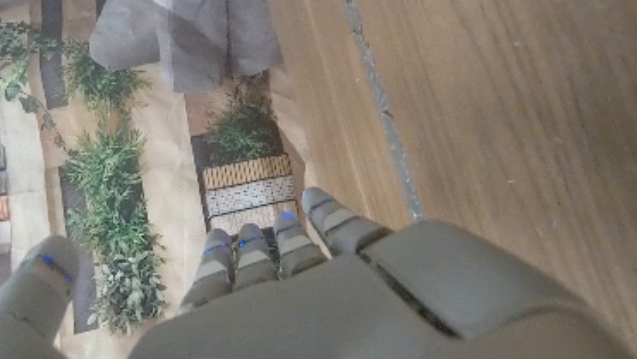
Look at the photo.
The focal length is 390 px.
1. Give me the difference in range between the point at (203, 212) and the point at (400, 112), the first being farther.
224mm
